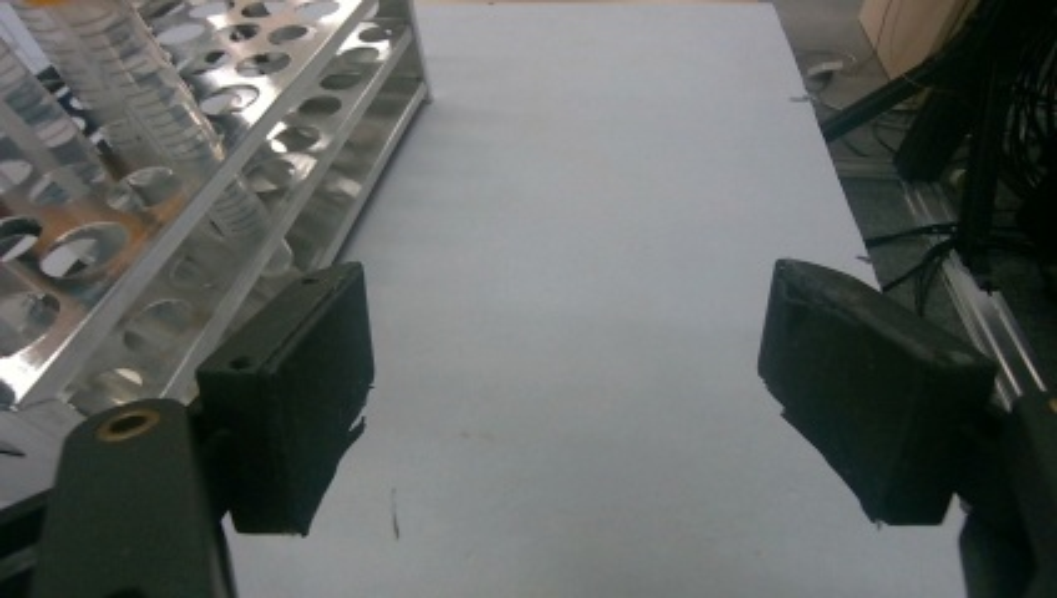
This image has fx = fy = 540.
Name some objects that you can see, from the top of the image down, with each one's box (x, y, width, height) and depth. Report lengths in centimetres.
1. clear test tube: [15, 0, 254, 239], 13.3 cm
2. metal test tube rack: [0, 0, 429, 503], 12.5 cm
3. clear test tube: [0, 40, 107, 164], 16.5 cm

